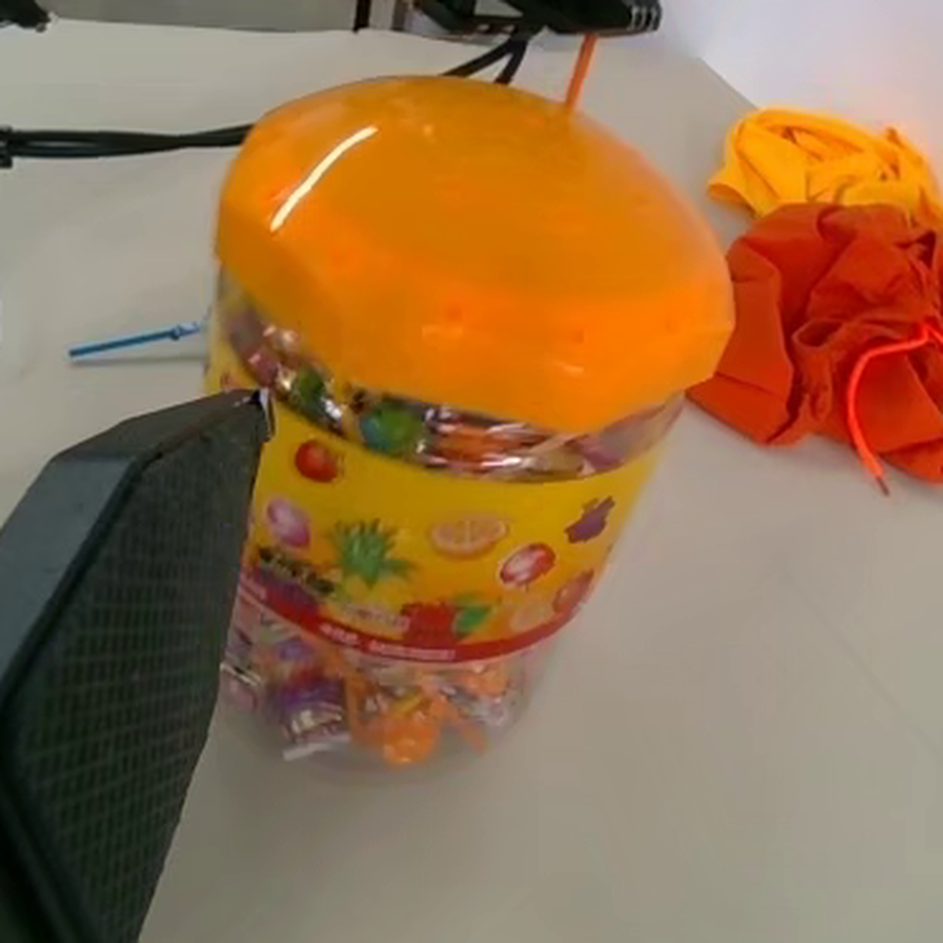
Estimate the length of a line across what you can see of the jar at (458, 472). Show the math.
Real span ≈ 22.6 cm
Endpoints: (436, 758), (488, 85)
Span in the image = √((488 − 436)² + (758 − 85)²) = 675 px
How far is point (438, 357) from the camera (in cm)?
22.6
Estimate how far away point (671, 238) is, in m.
0.265
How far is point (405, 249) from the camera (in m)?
0.229
